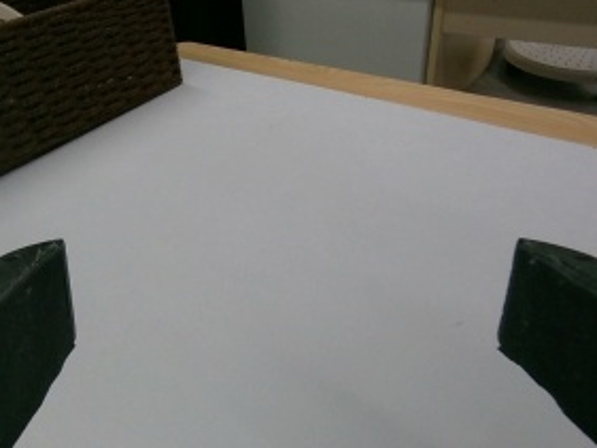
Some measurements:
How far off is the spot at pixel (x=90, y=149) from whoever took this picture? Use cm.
~43.7 cm
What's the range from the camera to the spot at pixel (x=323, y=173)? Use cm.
~38.0 cm
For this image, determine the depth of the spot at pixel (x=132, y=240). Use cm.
~32.7 cm
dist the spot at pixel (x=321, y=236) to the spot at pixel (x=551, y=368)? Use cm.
~23.7 cm
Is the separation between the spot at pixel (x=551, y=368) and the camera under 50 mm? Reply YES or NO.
NO
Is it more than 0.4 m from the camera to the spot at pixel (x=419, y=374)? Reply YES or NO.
NO
